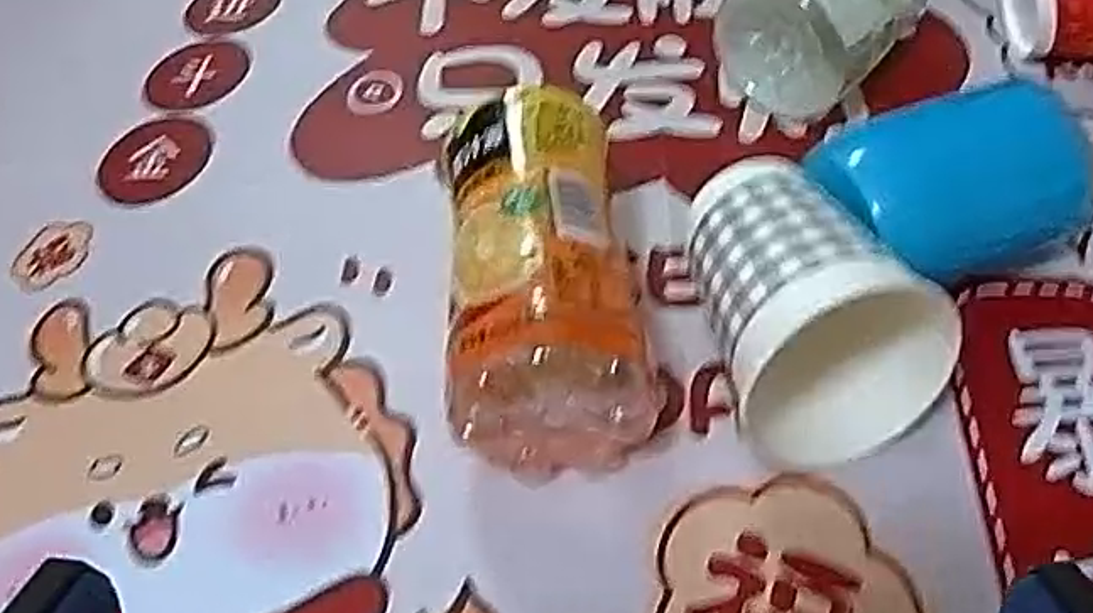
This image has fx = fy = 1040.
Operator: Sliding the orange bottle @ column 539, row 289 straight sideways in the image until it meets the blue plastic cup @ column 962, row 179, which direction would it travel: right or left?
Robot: Right.
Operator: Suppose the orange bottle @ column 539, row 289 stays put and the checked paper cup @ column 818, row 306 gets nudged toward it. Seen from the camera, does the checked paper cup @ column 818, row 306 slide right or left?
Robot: Left.
